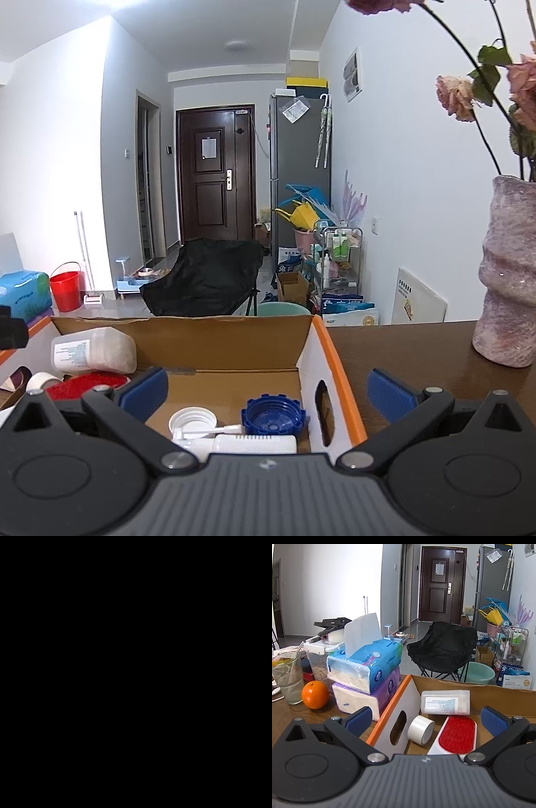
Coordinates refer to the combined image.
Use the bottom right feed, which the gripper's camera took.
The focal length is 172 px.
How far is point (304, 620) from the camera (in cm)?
274.9
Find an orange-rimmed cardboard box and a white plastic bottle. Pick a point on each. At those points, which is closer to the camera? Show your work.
Orange-rimmed cardboard box: pixel (391, 707), depth ≈ 23.7 cm
White plastic bottle: pixel (445, 702), depth ≈ 27.4 cm
Depths: 23.7 < 27.4
Answer: orange-rimmed cardboard box
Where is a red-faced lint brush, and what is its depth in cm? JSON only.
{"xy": [456, 735], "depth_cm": 21.5}
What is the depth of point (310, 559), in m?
2.176
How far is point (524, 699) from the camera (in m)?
0.304
